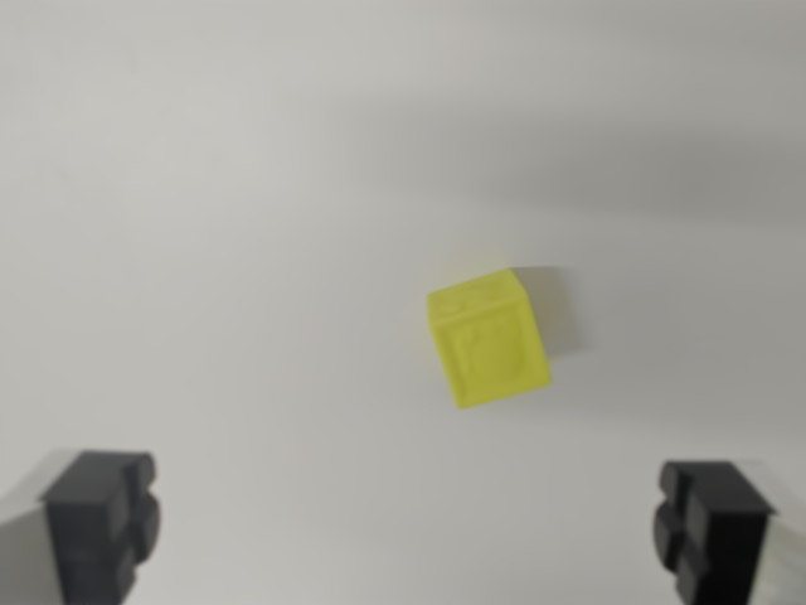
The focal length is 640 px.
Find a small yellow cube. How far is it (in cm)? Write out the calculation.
Position in the image: (485, 333)
Edges: (470, 281), (504, 396)
Apparent span = √((504 − 470)² + (396 − 281)²) = 120 px
True span ≈ 6.9 cm
Depth = focal length × true span / apparent span = 640 × 6.9 / 120 = 36.8 cm
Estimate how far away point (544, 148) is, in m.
0.359
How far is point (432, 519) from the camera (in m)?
0.432
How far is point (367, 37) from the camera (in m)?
0.344
